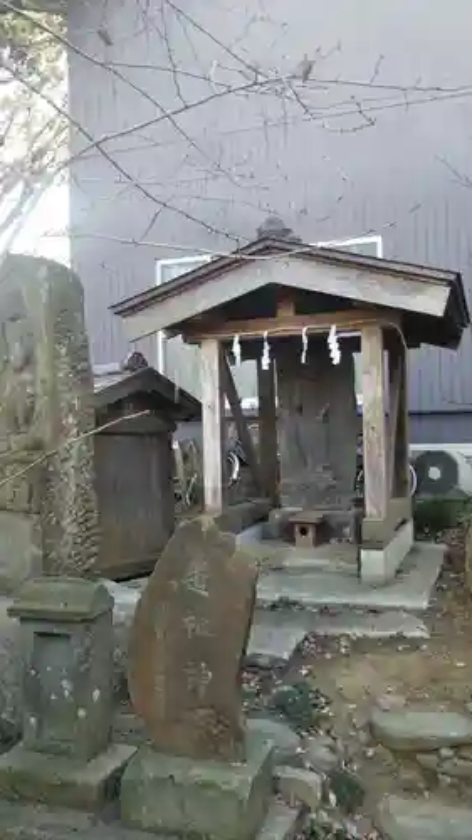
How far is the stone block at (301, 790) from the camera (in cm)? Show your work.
Endpoints: (276, 787), (322, 787)
Physical size ≈ 21.2 cm
Apparent size = 322 − 276 = 46 px
Focal length ≈ 720 px
Distance from the camera = focal length × physical size / apparent size = 720 × 21.2 / 46 = 331.8 cm
